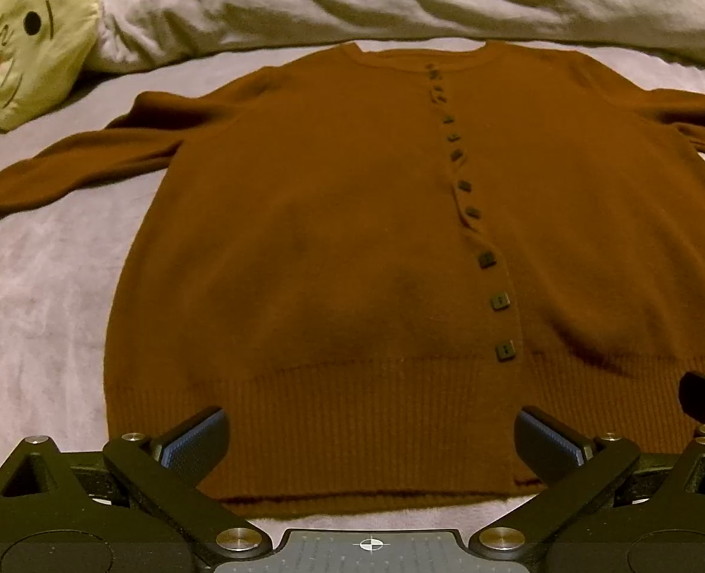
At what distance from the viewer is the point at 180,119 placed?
16.49 inches

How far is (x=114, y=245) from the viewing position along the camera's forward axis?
12.48 inches

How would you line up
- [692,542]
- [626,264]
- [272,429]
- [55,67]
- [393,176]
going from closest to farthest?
1. [692,542]
2. [272,429]
3. [626,264]
4. [393,176]
5. [55,67]

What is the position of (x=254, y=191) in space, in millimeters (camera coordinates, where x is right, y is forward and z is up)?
(-73, 323, 71)

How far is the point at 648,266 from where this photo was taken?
0.244 metres

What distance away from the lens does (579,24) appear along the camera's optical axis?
496mm

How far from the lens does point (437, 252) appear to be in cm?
26.2

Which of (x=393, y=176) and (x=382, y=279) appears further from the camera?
(x=393, y=176)

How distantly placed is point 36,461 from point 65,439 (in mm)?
194

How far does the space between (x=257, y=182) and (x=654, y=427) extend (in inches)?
12.32

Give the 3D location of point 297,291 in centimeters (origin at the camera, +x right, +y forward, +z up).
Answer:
(-3.2, 25.6, -0.3)

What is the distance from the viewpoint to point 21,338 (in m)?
0.269

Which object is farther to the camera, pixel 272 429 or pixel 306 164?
pixel 306 164

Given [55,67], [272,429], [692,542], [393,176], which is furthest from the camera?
[55,67]

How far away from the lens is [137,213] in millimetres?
340

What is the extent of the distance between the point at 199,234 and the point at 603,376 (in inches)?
10.71

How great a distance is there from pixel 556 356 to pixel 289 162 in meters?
0.243

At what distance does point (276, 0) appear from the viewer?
530 mm

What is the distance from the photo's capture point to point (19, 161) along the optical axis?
1.395 ft

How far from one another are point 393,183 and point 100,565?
294 mm

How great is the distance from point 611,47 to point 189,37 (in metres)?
0.627

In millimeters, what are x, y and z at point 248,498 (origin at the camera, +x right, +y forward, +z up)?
(-52, 199, -103)

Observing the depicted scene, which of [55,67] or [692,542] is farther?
[55,67]
